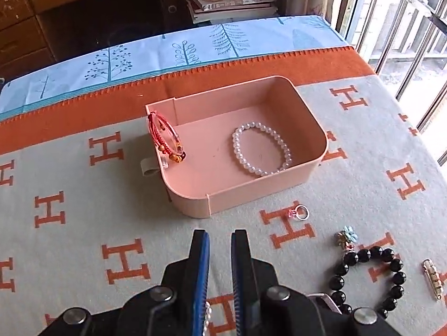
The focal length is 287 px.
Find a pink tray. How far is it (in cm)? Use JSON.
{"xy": [195, 205], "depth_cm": 26.6}
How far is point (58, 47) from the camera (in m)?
1.02
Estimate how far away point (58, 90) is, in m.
0.41
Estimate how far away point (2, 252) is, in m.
0.27
